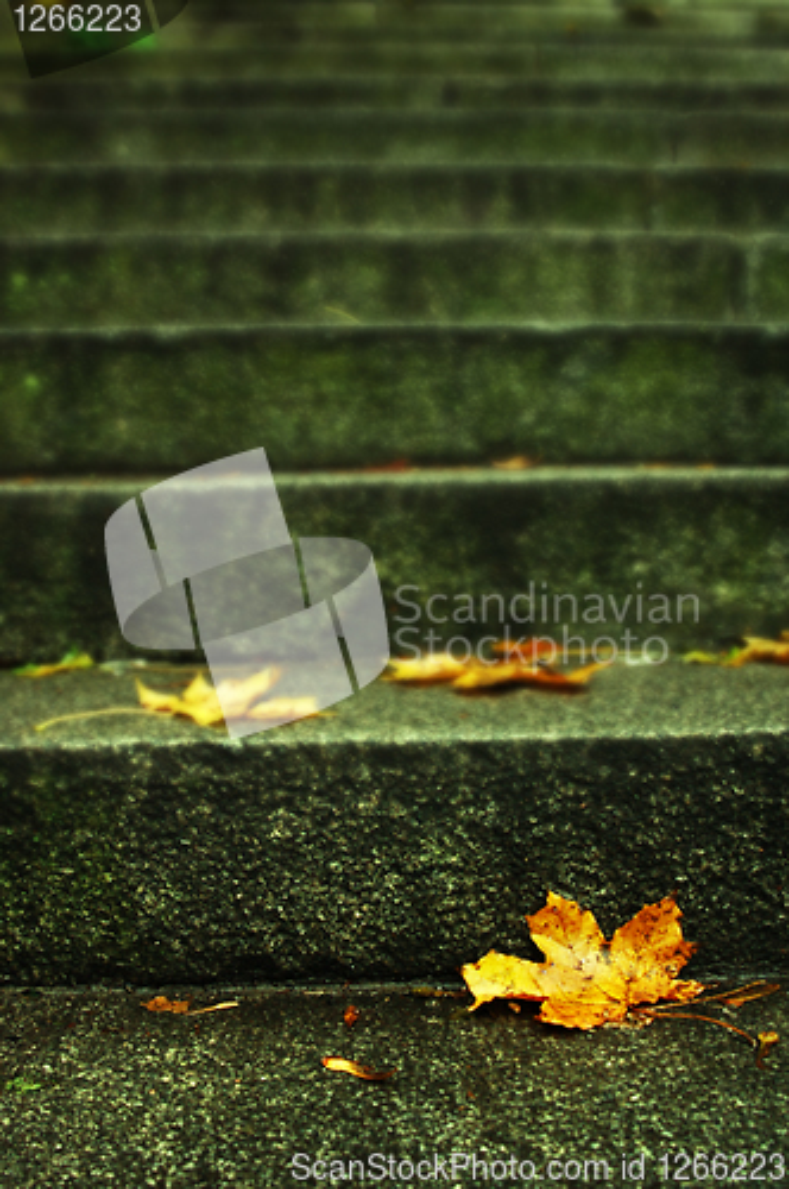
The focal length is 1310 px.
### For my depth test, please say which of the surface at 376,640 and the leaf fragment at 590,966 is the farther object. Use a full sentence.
Seen from the camera, of the surface at 376,640 and the leaf fragment at 590,966 the further one is the surface at 376,640.

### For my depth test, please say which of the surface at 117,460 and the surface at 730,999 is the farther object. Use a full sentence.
Seen from the camera, of the surface at 117,460 and the surface at 730,999 the further one is the surface at 117,460.

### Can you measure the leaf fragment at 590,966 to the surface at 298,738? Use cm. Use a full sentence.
The distance separating the leaf fragment at 590,966 and the surface at 298,738 is roughly 21cm.

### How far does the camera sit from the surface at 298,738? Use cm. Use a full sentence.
The surface at 298,738 lies at roughly 75cm from the camera.

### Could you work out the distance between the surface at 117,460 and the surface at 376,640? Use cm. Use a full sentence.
Going straight from the surface at 117,460 to the surface at 376,640 covers 24cm.

